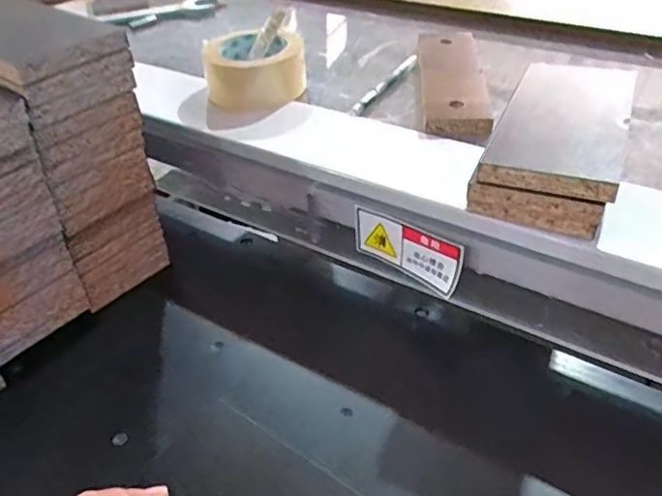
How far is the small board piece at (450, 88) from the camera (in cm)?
62.6
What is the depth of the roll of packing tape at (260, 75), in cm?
62.8
